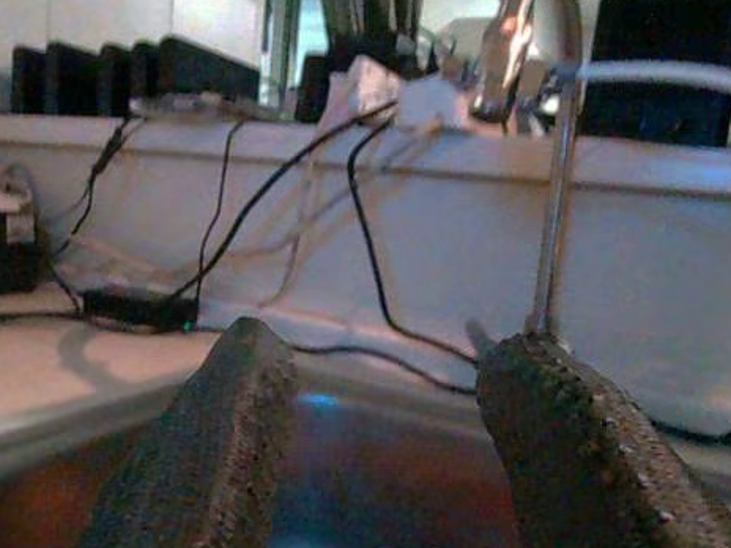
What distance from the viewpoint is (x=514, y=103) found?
34.7 centimetres

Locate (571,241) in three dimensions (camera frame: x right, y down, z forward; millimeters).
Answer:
(174, -26, 542)

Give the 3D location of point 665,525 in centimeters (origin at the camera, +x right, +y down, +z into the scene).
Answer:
(2.9, 2.5, 6.1)

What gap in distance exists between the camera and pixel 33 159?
2.883 feet

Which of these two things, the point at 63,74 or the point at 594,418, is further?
the point at 63,74

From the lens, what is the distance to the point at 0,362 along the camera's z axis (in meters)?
0.541

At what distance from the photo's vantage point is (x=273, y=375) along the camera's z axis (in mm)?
87

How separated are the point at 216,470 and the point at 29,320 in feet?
2.361

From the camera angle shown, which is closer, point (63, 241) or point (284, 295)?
point (284, 295)

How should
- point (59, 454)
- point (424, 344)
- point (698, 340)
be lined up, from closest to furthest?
point (59, 454), point (698, 340), point (424, 344)

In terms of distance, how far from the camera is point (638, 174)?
502 mm

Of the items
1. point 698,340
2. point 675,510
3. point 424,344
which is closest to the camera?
point 675,510

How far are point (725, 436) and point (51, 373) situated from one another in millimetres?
552

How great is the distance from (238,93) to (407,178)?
1.330 ft

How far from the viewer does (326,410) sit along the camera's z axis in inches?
21.15

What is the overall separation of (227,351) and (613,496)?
0.174 ft

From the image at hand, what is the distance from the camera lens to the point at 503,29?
33.5cm

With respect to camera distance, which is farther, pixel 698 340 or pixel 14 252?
pixel 14 252

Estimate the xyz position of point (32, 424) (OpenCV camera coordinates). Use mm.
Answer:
(-231, 104, 421)

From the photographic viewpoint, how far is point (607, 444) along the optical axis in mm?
70

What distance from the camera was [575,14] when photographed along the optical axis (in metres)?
0.414

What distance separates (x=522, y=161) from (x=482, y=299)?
0.419 ft

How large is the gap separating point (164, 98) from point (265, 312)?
25.5 centimetres
